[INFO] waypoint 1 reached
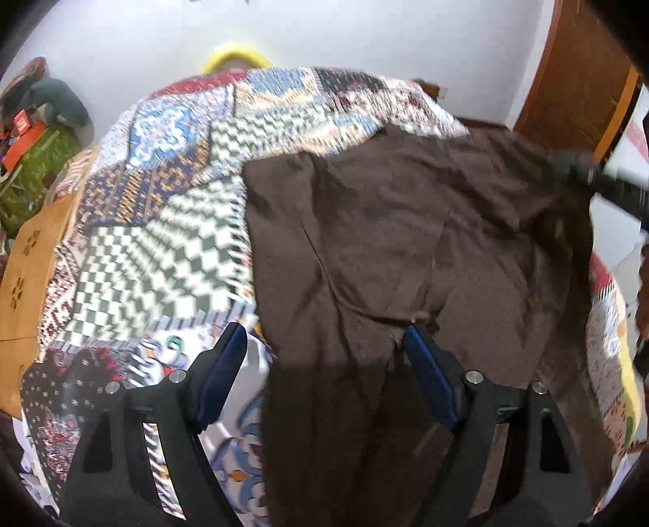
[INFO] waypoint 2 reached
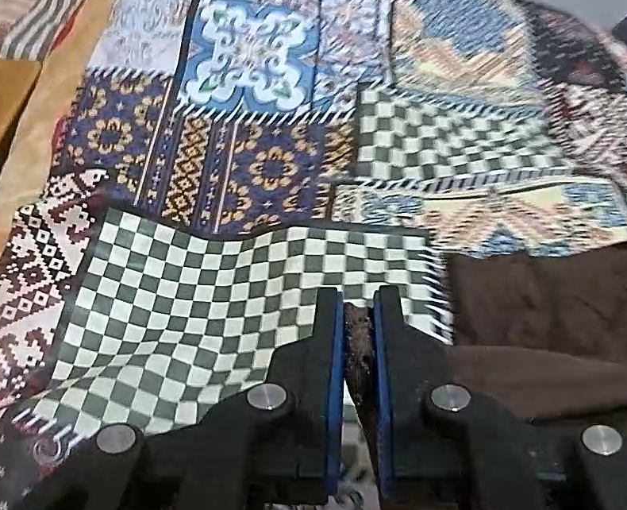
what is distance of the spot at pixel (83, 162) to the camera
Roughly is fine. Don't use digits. Thirty-eight centimetres
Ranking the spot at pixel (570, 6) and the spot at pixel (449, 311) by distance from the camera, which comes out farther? The spot at pixel (570, 6)
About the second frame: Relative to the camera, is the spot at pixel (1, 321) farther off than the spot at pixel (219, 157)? No
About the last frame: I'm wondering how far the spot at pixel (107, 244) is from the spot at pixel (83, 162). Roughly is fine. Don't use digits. Eight centimetres
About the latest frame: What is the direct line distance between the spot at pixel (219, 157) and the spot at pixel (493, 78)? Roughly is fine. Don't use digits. Thirty-one centimetres
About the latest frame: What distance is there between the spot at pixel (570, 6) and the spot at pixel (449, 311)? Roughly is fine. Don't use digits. One hundred forty centimetres
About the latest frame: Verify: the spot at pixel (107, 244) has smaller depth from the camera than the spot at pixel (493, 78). Yes
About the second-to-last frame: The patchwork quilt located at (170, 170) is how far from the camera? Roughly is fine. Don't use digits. Thirty-two centimetres
